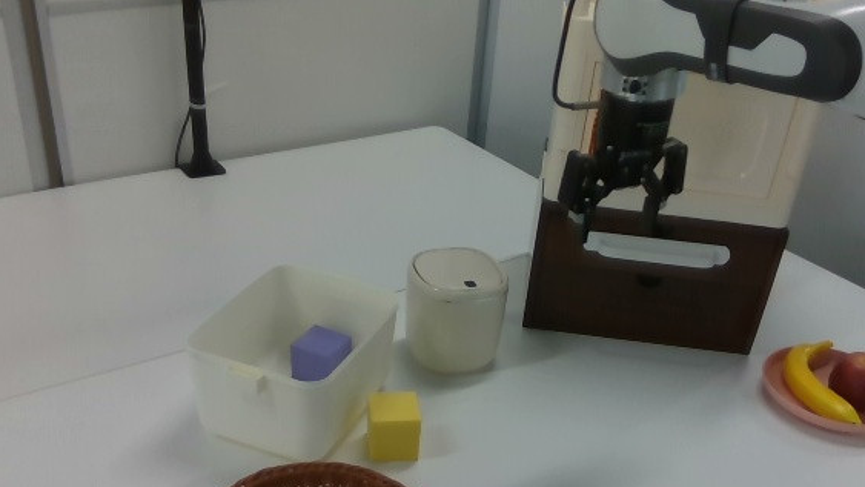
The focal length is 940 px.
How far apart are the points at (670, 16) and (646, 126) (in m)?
0.206
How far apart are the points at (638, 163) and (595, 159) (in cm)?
5.3
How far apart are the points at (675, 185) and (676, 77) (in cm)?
14.8
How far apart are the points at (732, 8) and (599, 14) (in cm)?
12.8
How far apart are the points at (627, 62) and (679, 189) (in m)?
0.277
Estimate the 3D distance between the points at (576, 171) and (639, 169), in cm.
8.0
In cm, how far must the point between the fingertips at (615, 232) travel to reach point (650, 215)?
4.6
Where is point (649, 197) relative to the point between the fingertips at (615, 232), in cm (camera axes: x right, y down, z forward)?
3.9, -4.1, 0.2
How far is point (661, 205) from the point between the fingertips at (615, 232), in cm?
6.1
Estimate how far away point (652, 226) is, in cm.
107.4
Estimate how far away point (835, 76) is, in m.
0.675
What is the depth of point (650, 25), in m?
0.771
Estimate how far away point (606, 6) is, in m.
0.797
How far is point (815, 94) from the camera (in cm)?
69.2
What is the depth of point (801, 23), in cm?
68.1
